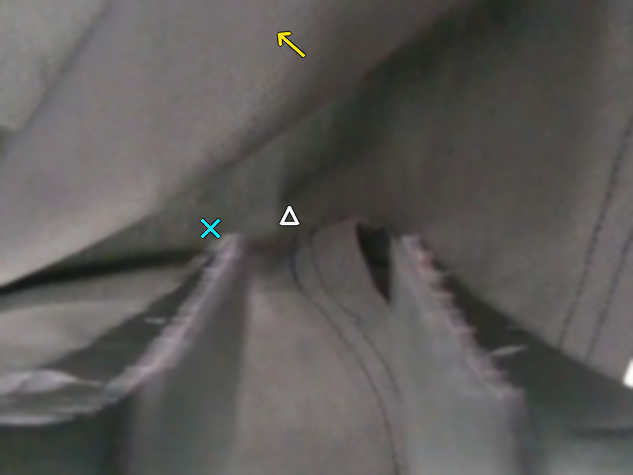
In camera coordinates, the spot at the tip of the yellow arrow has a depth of 15.4 centimetres.
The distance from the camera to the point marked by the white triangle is 18.2 centimetres.
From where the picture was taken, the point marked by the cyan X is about 19.3 centimetres away.
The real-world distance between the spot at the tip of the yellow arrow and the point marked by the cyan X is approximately 6.5 centimetres.
